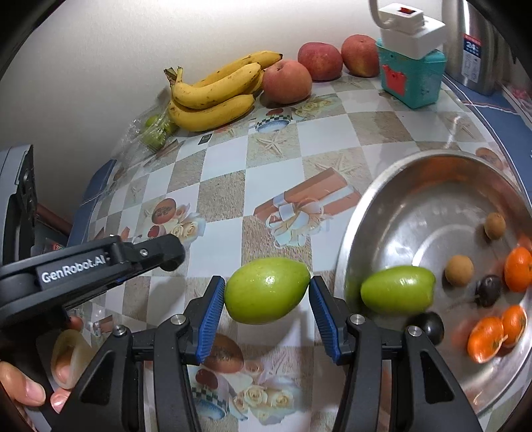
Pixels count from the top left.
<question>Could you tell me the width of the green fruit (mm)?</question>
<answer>48 millimetres</answer>
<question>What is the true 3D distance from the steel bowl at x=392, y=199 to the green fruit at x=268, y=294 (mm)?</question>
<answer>123 millimetres</answer>
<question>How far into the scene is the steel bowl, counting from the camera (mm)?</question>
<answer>141 millimetres</answer>
